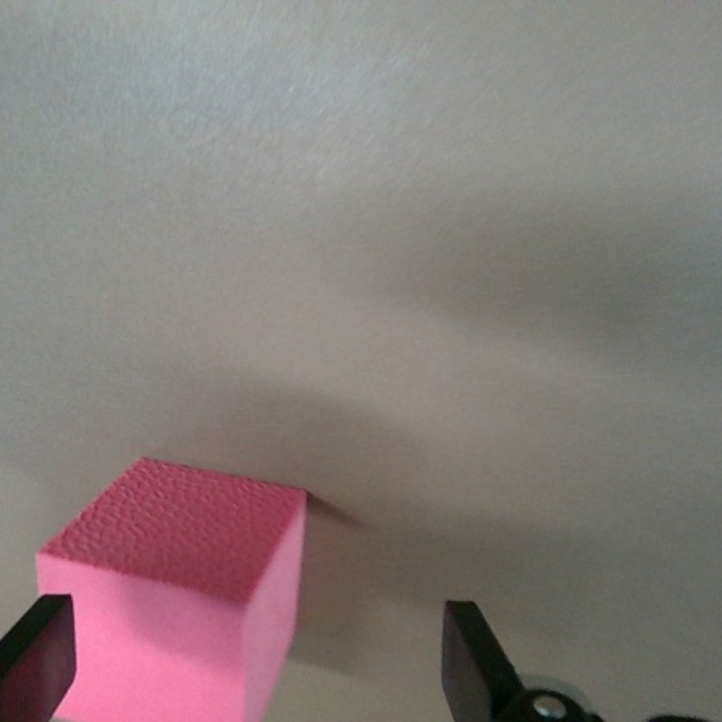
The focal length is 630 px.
Prompt: The pink block, left or right of the fingertips, and how much?
1) right 0.9 inches
2) left 0.9 inches
Response: 2

Prompt: Give the vertical distance between the gripper's pointing direction and the pink block in the hand-mounted camera view.
Response: Up 0.6 inches

